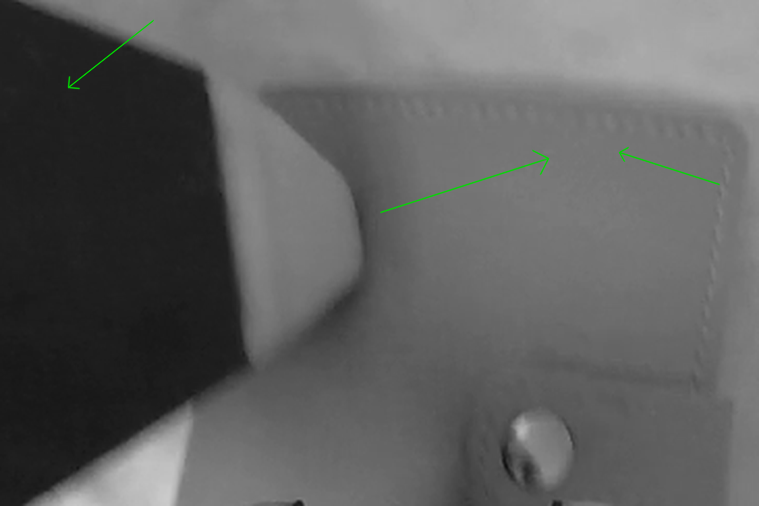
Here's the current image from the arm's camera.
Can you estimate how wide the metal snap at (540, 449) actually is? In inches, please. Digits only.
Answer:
0.4
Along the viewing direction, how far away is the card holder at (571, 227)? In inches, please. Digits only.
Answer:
5.1
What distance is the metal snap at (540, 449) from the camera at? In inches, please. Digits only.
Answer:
4.7
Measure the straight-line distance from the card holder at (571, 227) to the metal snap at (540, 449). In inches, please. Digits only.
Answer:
1.4
